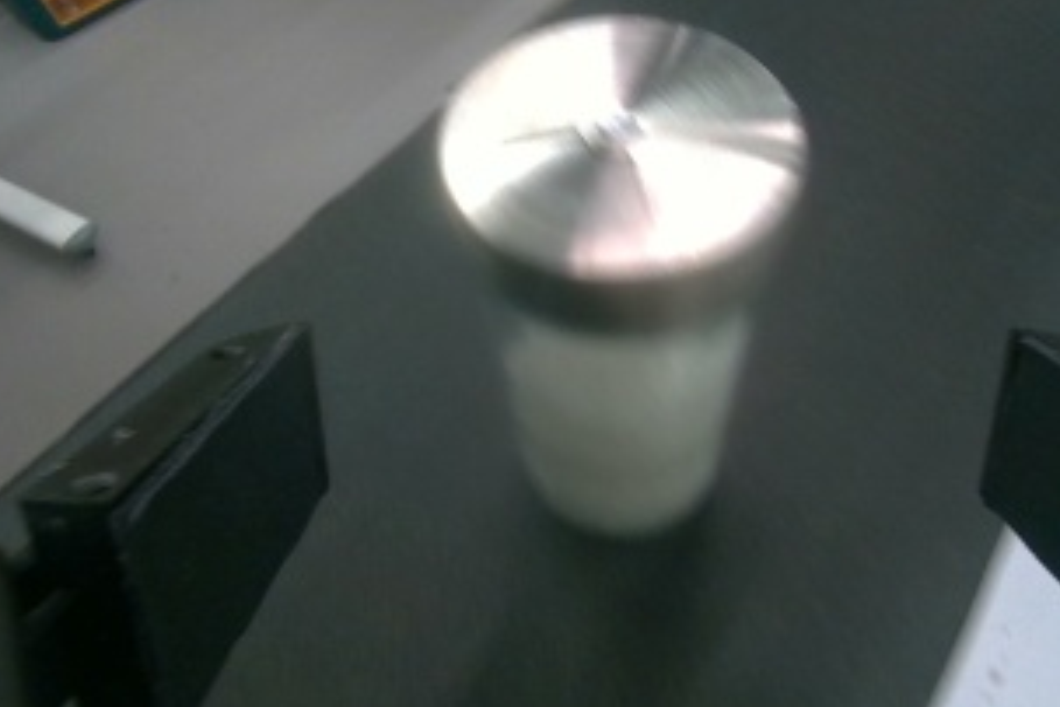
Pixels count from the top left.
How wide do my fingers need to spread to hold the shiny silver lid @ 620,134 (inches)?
Roughly 2.2 inches

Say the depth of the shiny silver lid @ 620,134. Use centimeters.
Roughly 11.7 centimeters

